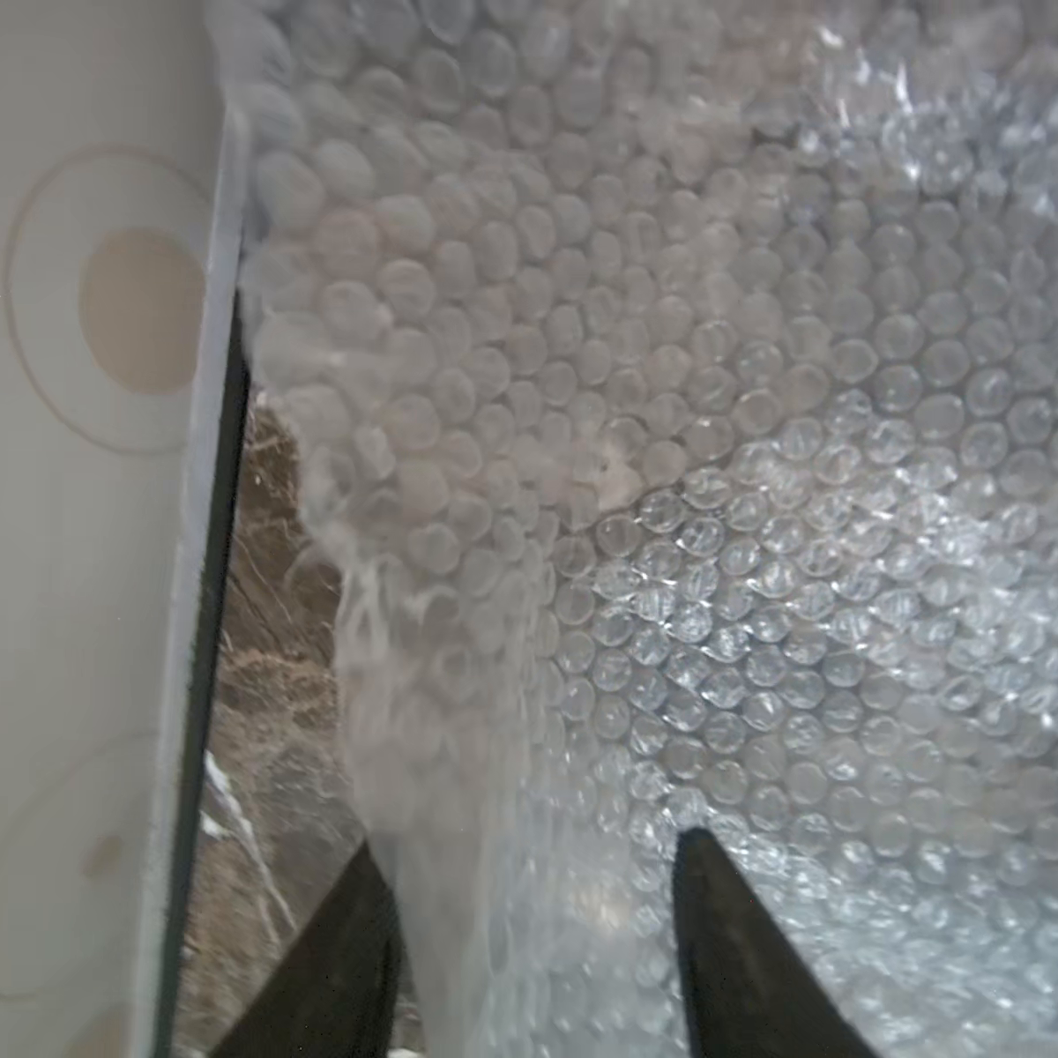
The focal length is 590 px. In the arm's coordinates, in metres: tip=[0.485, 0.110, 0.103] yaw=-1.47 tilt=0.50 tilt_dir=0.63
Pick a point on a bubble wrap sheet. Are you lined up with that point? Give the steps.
Bubble wrap sheet: pixel (823, 365)
Where the gripper would land: (614, 693)
Error right in the picture: about 0.055 m
Error up in the picture: about 0.088 m
Picture right, in the arm's axes = (cos(yaw), sin(yaw)) = (cos(-1.47), sin(-1.47)) = (0.101, -0.995)
Picture up, in the arm's axes = (-sin(yaw), cos(yaw)) = (0.995, 0.101)
Move = error right * picture right + error up * picture up = 0.055 * (0.101, -0.995) + 0.088 * (0.995, 0.101) = (0.093, -0.046) m
Goal = tip + move = (0.485, 0.110) + (0.093, -0.046) = (0.578, 0.064) m
Distance to move = sqrt(0.093^2 + (-0.046)^2) = 0.104 m
Lined up (within 0.02 m)? 0.104 >= 0.02, so no
